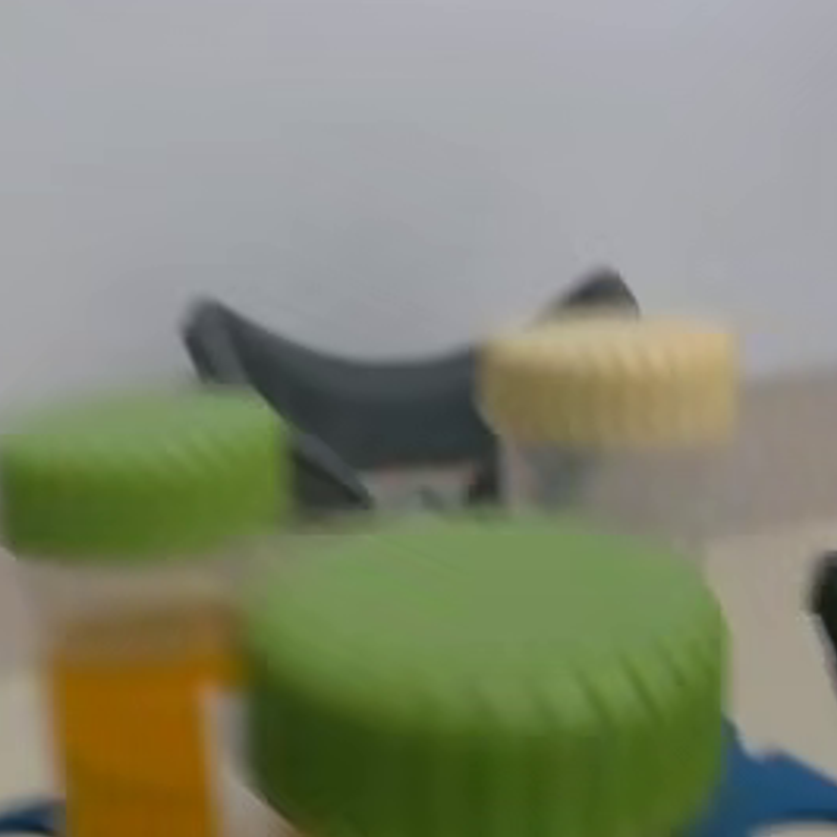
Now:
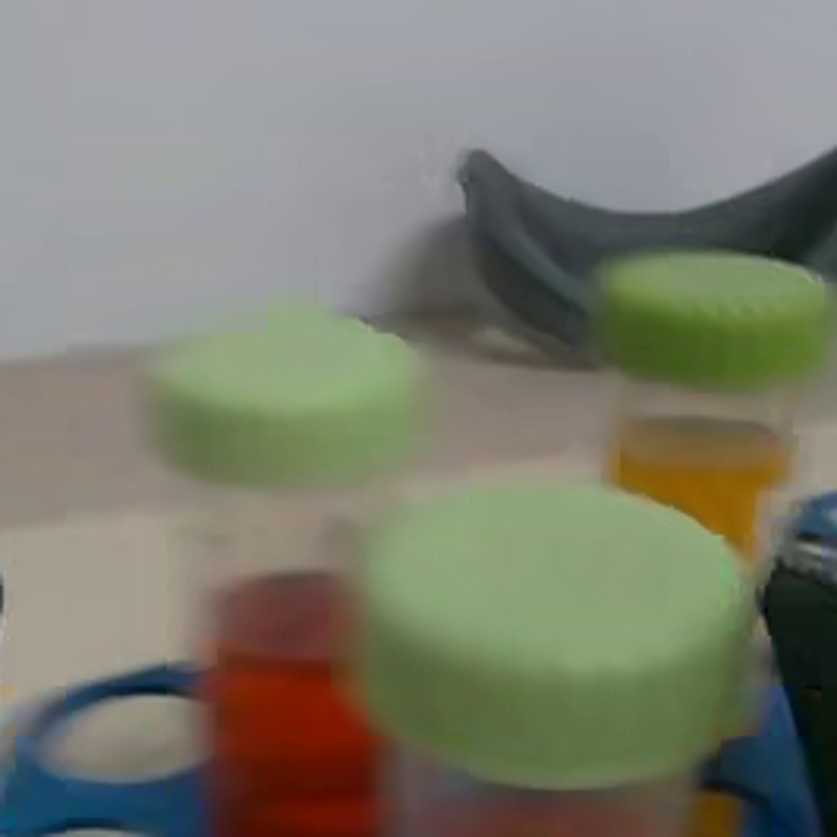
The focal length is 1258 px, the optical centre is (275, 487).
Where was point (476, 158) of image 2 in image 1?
[205, 310]
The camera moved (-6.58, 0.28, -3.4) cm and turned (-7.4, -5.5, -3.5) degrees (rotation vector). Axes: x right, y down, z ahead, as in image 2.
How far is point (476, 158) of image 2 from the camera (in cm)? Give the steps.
Match in image 1: (205, 310)
Lens distortion: small
With the camera's turn undone = (205, 310) rotated by (7.4, 5.5, 3.5) degrees = (342, 140)
Parallax in x = 342 - 476 = -134 px
Pixels from centre = 342 - 275 = 67 px
Depth = (focal length * move right - pixels from centre * move ahead) / parallax = (1258 * (-6.58) - 67 * (-3.4)) / (-134) = (-8277.64 - (-227.8)) / (-134) = -8049.84 / (-134) = 60.1 cm
